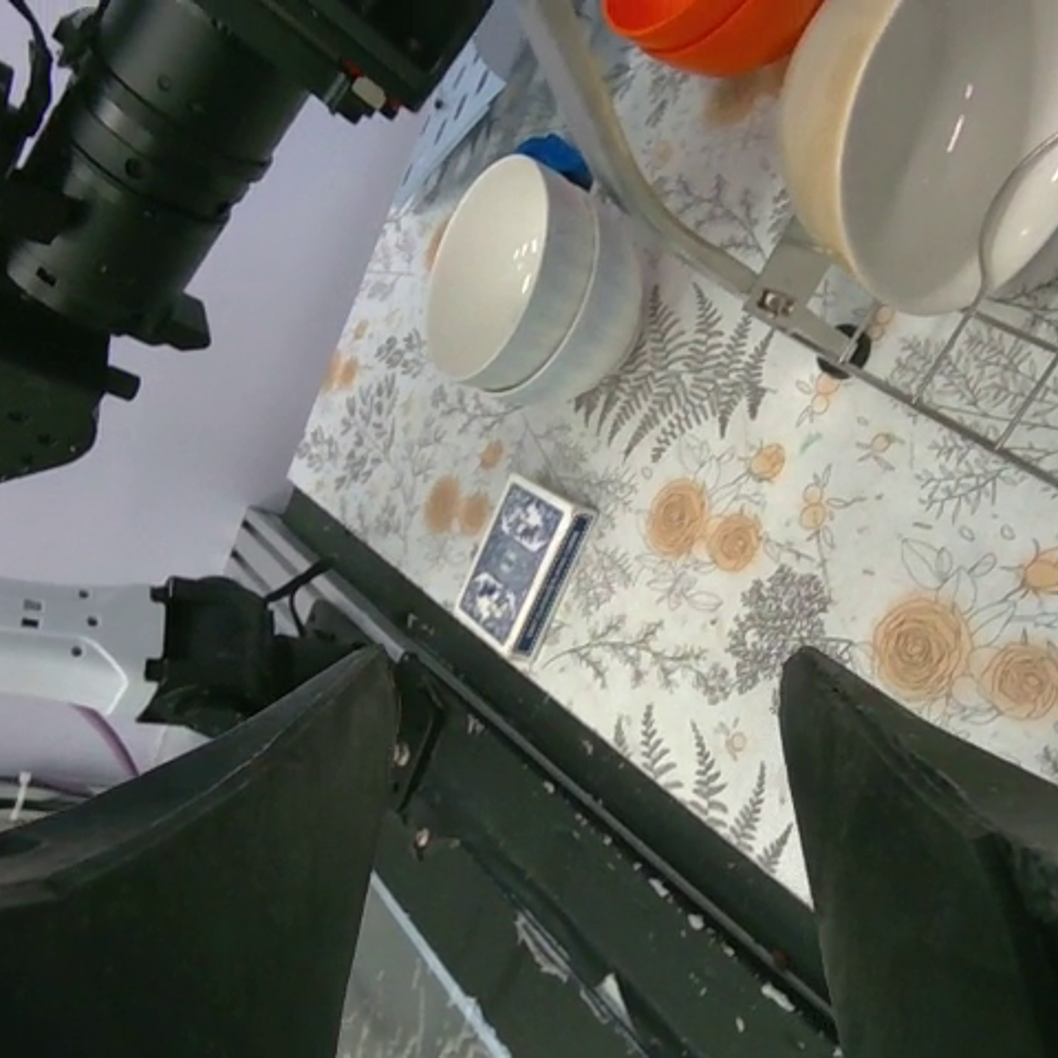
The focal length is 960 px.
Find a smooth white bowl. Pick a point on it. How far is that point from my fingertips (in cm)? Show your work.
Where the fingertips would meet: at (585, 657), depth ≈ 14.9 cm
Smooth white bowl: at (605, 336), depth ≈ 48.0 cm
Ahead = object depth - fingertip depth = 48.0 - 14.9 = 33.1 cm
Right of the fingertips ≈ 0.8 cm
Down from the fingertips ≈ -12.1 cm
Distance = √(ahead² + right² + down²) = √(33.1² + 0.8² + (-12.1)²) = 35.3 cm
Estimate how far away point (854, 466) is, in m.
0.400
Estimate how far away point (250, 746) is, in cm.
9.9
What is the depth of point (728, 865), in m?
0.405
